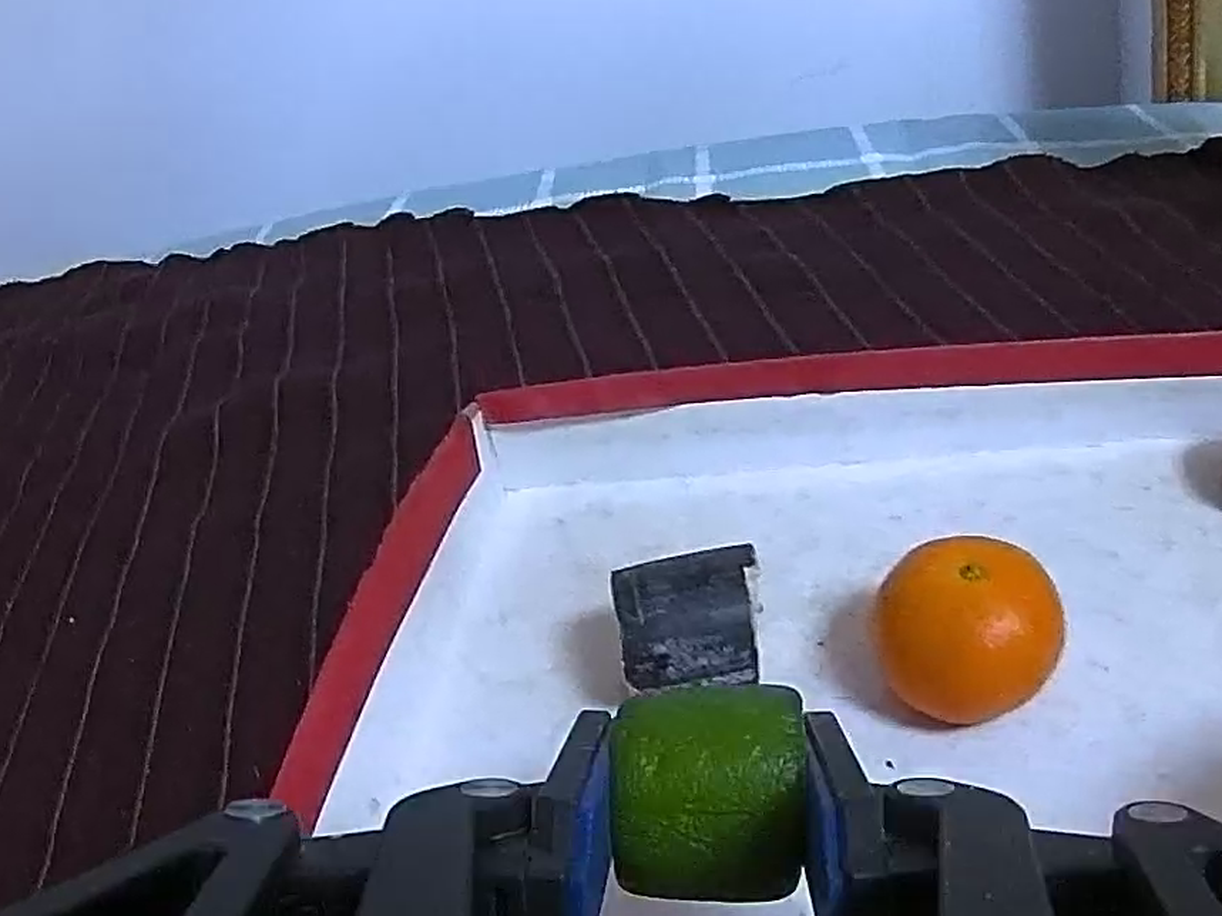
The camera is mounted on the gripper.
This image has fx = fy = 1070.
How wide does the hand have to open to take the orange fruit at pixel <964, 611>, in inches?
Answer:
1.6 inches wide.
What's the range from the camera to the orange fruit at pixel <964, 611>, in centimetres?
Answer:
Approximately 21.7 centimetres.
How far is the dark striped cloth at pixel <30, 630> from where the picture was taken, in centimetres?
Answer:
Roughly 30.1 centimetres from the viewpoint.
